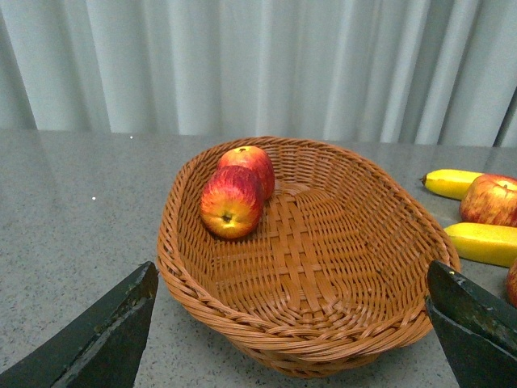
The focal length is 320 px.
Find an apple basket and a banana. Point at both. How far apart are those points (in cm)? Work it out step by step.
Apple basket: at (320, 291), depth ≈ 27.2 cm
Banana: at (483, 242), depth ≈ 32.7 cm
Gap in the image plane ≈ 18.1 cm
Depth gap = 32.7 - 27.2 = 5.5 cm
Straight-line distance = √(gap in the image plane² + depth gap²) = √(18.1² + 5.5²) = 18.9 cm
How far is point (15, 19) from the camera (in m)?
0.565
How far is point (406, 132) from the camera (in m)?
0.681
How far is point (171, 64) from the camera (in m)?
0.615
